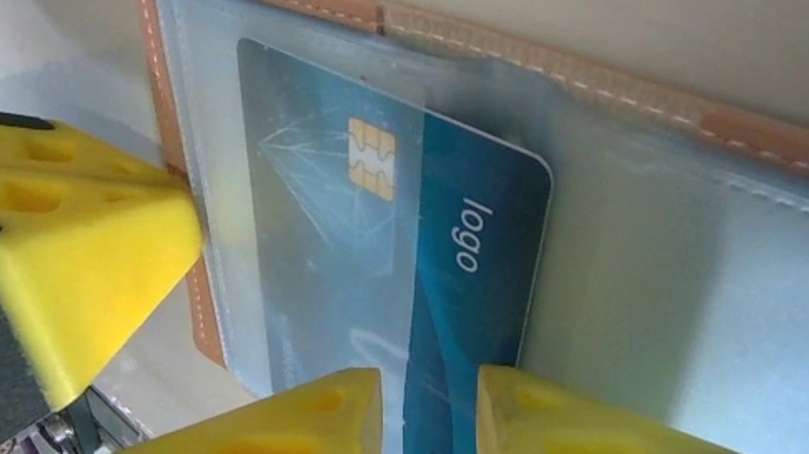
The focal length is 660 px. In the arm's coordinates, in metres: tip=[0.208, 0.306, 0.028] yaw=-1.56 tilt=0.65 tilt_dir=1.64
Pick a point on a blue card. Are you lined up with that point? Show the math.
Blue card: pixel (400, 220)
Where the gripper would land if lowered vertically: (459, 370)
Error right in the picture ≈ -0.012 m
Error up in the picture ≈ 0.023 m
Picture right, in the arm's axes = (cos(yaw), sin(yaw)) = (cos(-1.56), sin(-1.56)) = (0.011, -1.000)
Picture up, in the arm's axes = (-sin(yaw), cos(yaw)) = (1.000, 0.011)
Move = error right * picture right + error up * picture up = -0.012 * (0.011, -1.000) + 0.023 * (1.000, 0.011) = (0.023, 0.012) m
Target = tip + move = (0.208, 0.306) + (0.023, 0.012) = (0.231, 0.318) m
Distance to move = sqrt(0.023^2 + 0.012^2) = 0.026 m
Lined up (within 0.02 m)? 0.026 >= 0.02, so no
